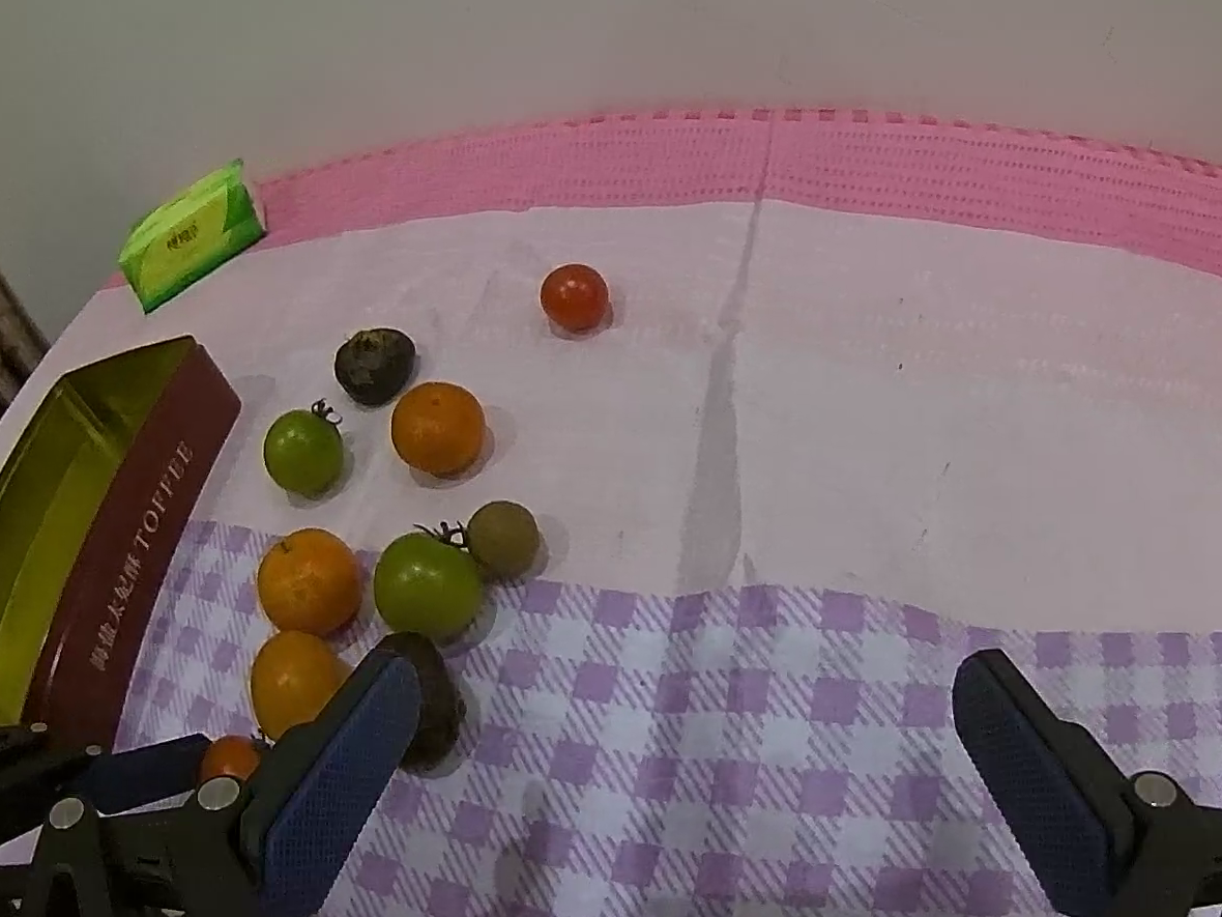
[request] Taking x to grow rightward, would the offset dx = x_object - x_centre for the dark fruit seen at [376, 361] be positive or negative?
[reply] negative
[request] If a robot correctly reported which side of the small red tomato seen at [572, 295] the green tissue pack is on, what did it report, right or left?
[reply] left
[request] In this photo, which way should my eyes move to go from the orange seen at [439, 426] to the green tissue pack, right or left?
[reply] left
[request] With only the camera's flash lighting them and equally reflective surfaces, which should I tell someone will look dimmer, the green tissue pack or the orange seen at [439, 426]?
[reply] the green tissue pack
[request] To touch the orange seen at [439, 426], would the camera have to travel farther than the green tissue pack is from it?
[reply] no
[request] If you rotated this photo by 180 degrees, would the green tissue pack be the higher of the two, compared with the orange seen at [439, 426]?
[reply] no
